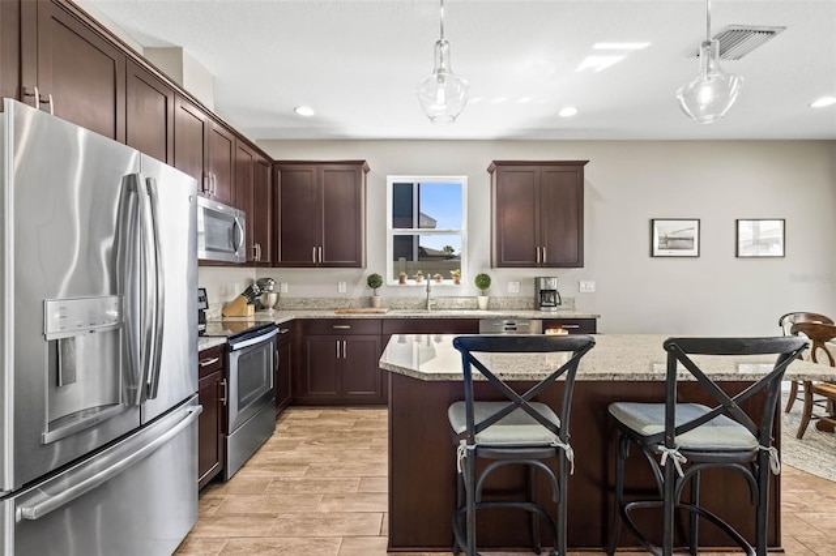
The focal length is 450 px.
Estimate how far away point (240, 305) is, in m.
3.94
